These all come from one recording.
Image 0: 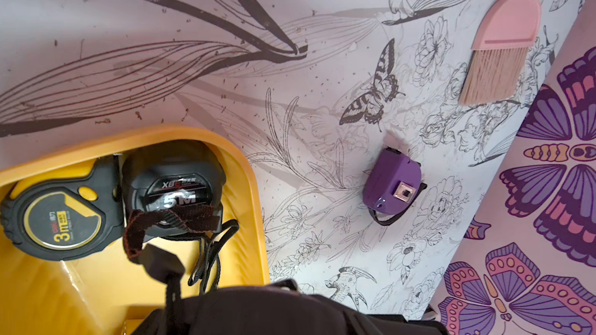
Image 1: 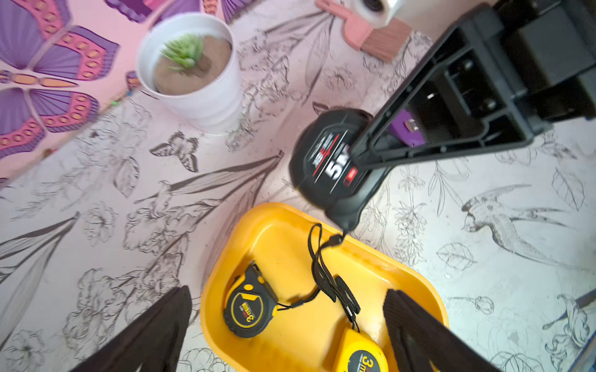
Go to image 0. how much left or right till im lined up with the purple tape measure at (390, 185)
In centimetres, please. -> Right by 14.8 cm
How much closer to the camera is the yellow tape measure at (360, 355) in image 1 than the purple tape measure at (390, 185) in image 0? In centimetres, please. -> 5.6 cm
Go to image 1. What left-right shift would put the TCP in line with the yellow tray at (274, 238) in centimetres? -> Left by 2.3 cm
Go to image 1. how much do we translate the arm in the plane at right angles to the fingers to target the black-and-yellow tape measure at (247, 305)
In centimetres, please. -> Left by 5.0 cm; down by 14.8 cm
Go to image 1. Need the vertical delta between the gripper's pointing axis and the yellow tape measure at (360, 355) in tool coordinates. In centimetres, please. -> Down by 18.2 cm
